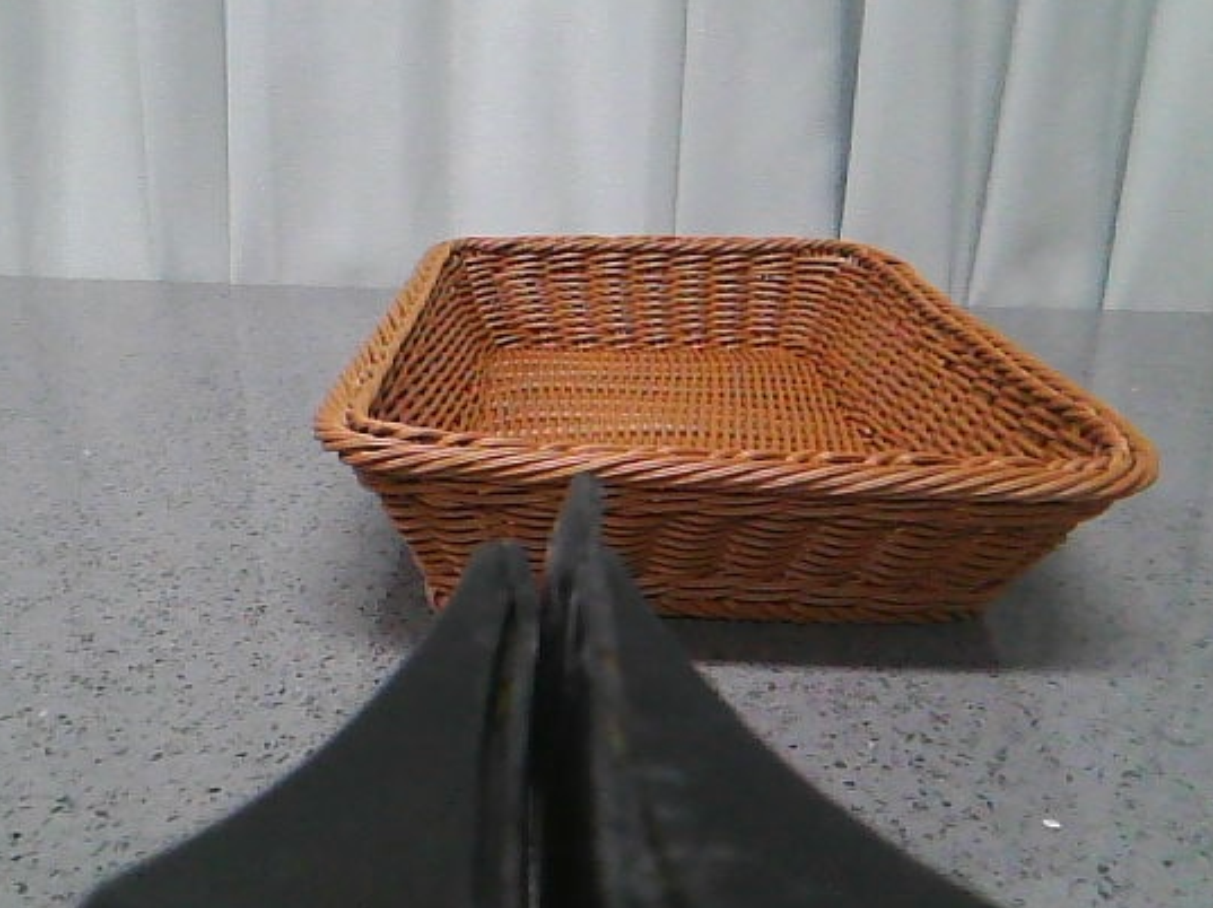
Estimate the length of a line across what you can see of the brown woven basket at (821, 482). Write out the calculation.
Physical size: about 23.7 cm
Opposite edges: (319, 416), (1143, 439)
Apparent size = sqrt((1143 - 319)^2 + (439 - 416)^2) = 824 px
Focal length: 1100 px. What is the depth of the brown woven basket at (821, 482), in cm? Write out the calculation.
Depth = focal length * physical size / apparent size = 1100 * 23.7 / 824 = 31.6 cm
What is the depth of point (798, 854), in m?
0.065
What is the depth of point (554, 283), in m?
0.609
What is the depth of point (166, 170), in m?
0.775
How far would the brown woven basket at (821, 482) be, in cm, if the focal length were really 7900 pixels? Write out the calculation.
Depth = focal length * physical size / apparent size = 7900 * 23.7 / 824 = 227.2 cm
